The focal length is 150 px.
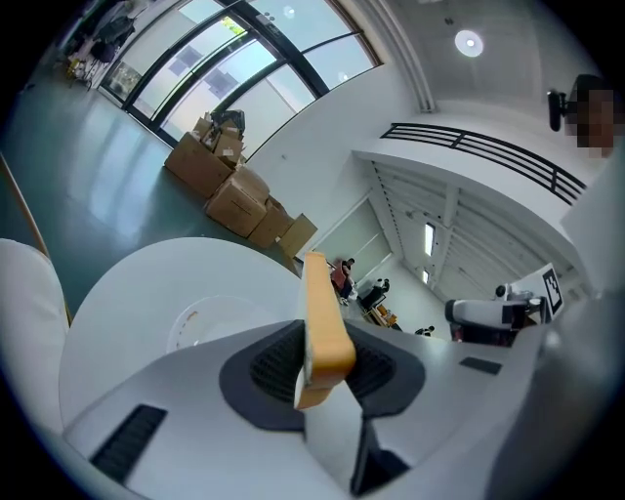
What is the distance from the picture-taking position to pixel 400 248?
5.34 m

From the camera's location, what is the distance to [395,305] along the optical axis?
5311 mm

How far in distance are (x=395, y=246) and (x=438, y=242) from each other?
2475mm

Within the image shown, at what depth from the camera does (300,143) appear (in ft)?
7.39

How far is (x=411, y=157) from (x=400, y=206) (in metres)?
1.76

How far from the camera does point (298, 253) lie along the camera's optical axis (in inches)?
143.57

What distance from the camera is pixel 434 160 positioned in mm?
1449

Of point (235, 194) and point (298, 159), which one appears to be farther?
point (298, 159)

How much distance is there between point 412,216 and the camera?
2561mm

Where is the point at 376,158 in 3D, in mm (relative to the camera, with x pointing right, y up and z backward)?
(1106, 1622, -2281)

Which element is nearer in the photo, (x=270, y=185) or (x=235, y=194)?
(x=235, y=194)

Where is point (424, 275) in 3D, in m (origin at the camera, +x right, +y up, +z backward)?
(3.660, -0.890, -4.222)

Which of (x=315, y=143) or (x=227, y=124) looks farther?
(x=315, y=143)

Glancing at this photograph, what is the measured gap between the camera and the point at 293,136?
2.16m

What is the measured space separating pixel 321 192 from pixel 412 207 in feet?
6.70

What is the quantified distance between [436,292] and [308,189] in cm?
596.1

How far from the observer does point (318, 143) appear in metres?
2.34

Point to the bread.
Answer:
(322,327)
